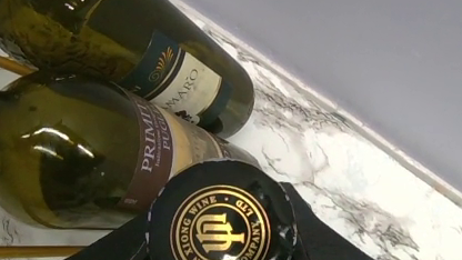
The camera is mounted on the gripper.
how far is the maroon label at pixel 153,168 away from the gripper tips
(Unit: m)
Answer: 0.065
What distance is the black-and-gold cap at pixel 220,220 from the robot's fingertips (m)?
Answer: 0.060
